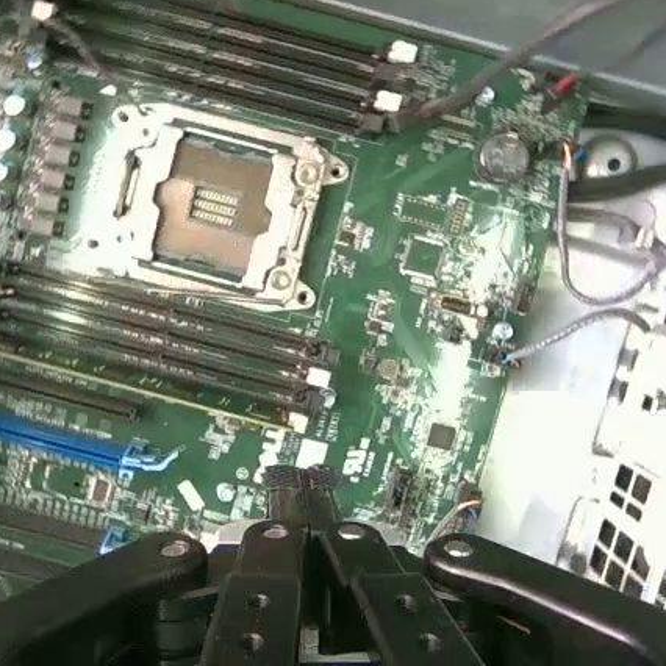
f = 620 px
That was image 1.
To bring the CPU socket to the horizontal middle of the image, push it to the right.
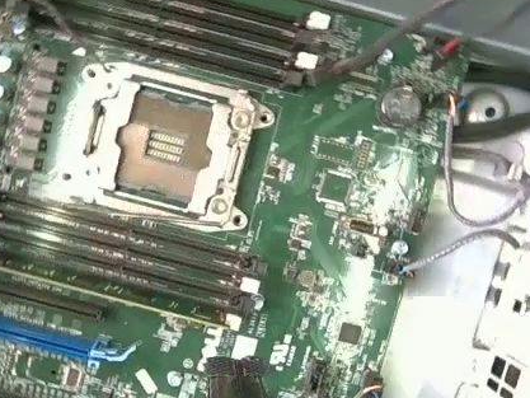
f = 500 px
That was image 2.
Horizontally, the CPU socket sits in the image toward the left.
